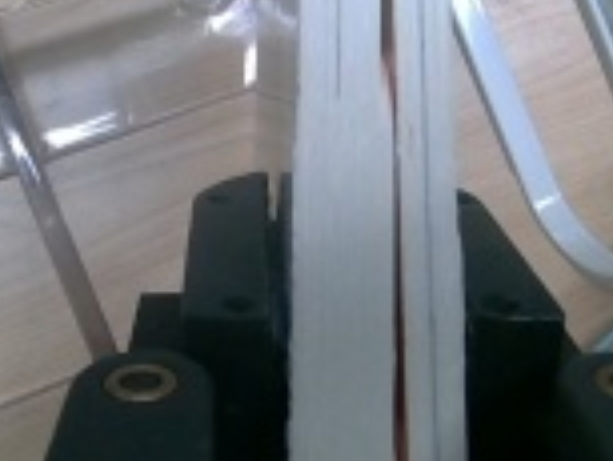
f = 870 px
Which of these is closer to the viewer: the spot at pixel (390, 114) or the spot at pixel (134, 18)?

The spot at pixel (390, 114)

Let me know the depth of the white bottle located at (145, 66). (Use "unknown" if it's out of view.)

unknown

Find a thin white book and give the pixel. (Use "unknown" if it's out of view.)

(374, 158)

